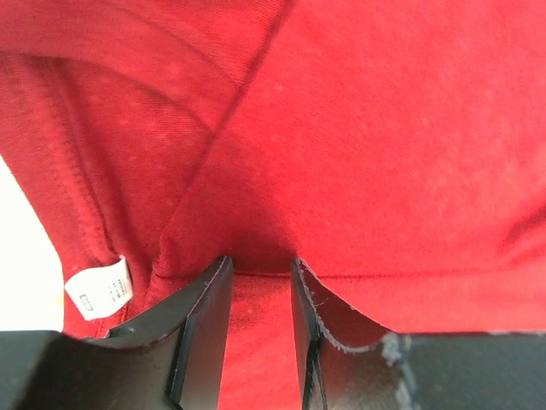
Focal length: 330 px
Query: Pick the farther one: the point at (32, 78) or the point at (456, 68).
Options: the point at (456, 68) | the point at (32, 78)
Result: the point at (456, 68)
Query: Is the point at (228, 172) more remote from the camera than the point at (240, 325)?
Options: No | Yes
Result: No
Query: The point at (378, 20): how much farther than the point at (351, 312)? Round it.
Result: 1 in
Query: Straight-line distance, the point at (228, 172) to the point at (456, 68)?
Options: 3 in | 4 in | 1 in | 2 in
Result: 4 in
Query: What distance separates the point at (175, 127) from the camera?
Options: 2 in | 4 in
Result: 4 in
